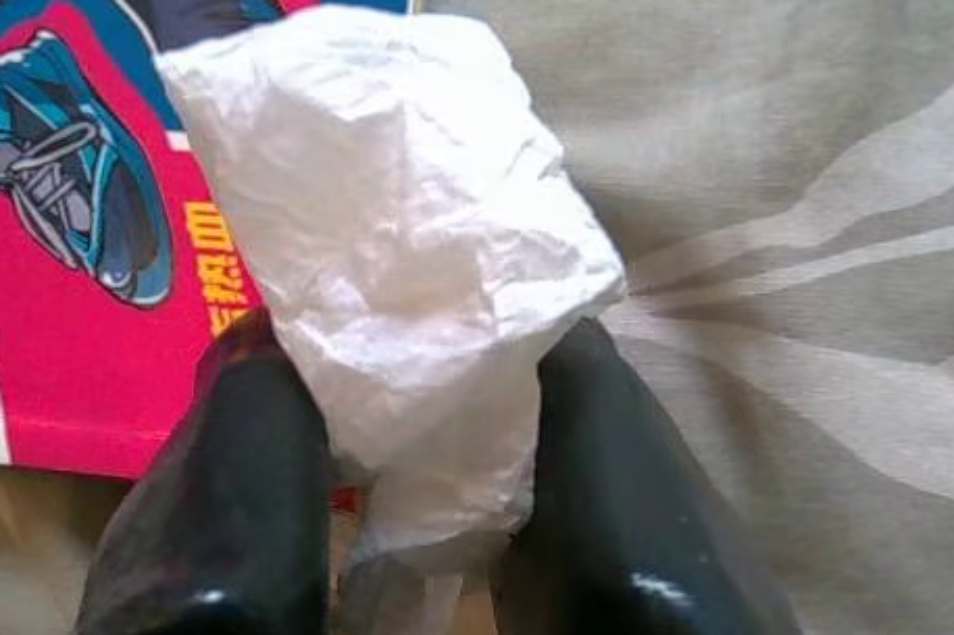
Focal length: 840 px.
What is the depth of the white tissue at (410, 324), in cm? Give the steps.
Real size ≈ 2.9 cm
Endpoints: (297, 362), (617, 257)
Apparent size = √((617 - 297)² + (362 - 257)²) = 337 px
Distance from the camera = focal length · real size / apparent size = 840 · 2.9 / 337 = 7.2 cm
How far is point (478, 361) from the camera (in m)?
0.066
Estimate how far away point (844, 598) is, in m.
0.108
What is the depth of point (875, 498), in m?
0.104
